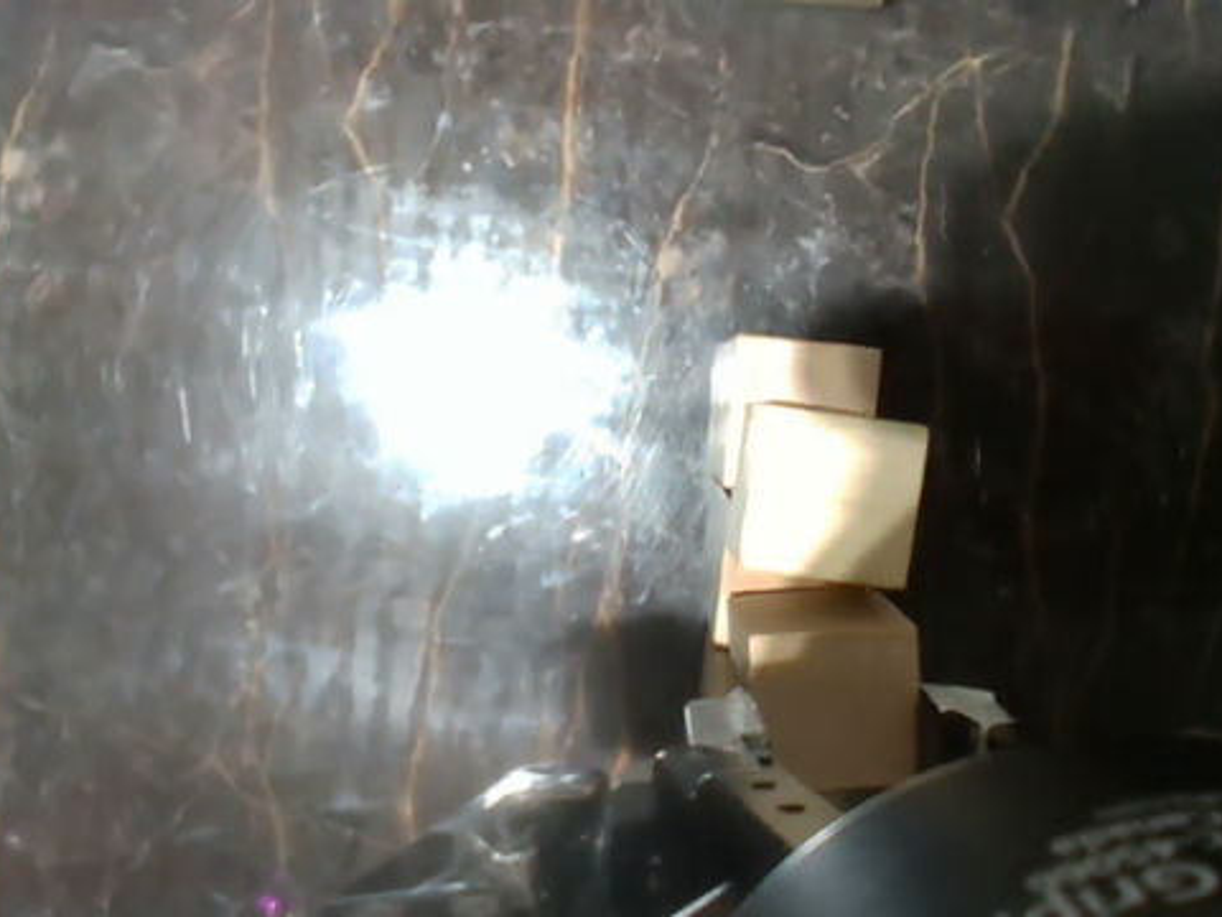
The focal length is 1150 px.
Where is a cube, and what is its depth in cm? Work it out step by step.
Position in the image: (833, 467)
Edges: (739, 484), (918, 509)
Apparent size = sqrt((918 - 739)**2 + (509 - 484)**2) = 181 px
Actual size ~ 3.1 cm
Distance from the camera = focal length * actual size / apparent size = 1150 * 3.1 / 181 = 19.7 cm
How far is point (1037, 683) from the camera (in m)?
0.27
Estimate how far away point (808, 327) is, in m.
0.26
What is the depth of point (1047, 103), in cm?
25.5
